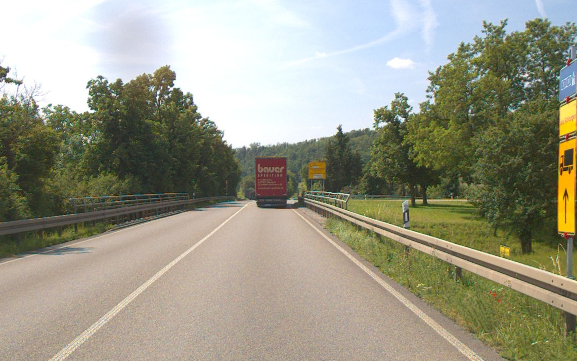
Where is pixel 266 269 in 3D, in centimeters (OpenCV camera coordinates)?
(-42, 164, 1366)

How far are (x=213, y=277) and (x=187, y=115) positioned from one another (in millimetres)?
66171

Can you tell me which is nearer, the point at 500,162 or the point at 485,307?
the point at 485,307

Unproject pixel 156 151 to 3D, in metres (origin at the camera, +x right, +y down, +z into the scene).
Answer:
(-10.80, -2.24, 57.76)

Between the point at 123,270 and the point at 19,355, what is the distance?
709cm

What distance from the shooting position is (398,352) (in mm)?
6761

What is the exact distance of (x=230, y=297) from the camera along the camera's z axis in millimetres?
10135

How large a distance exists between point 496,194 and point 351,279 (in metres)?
25.2

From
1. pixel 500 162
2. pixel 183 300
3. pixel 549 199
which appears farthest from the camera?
pixel 500 162

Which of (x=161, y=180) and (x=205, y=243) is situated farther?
(x=161, y=180)

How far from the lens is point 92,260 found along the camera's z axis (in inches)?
621

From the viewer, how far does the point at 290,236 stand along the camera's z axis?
23.2 metres

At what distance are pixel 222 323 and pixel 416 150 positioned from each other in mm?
62802

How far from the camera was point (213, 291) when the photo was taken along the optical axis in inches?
419

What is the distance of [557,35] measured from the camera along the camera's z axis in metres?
62.4

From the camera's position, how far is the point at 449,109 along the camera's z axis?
63313mm

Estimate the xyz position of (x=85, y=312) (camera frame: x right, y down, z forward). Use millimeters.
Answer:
(-2525, 1568, 8713)

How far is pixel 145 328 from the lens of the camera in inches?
304

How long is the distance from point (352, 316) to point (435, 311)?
1181mm

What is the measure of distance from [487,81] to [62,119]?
40.6 meters

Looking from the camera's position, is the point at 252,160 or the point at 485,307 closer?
the point at 485,307

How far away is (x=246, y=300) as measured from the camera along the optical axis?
32.6ft

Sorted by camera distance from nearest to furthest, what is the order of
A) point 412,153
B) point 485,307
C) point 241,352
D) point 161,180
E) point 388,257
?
point 241,352, point 485,307, point 388,257, point 161,180, point 412,153
